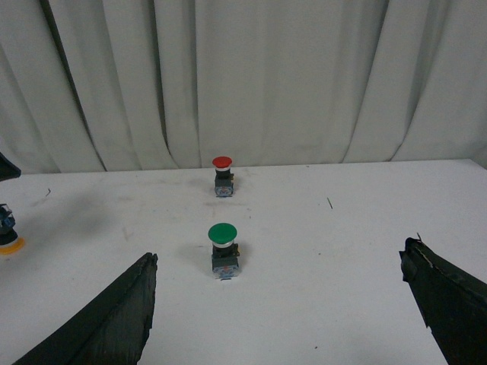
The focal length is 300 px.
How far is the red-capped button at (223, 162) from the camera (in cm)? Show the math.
Real size ≈ 3.7 cm
Edge pixels: (212, 162), (231, 162)
Size in the image = 231 − 212 = 19 px
Depth = focal length × real size ÷ size in the image = 300 × 3.7 ÷ 19 = 58.4 cm
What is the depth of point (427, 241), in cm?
48.8
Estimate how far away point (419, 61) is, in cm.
58.3
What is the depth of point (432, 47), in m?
0.57
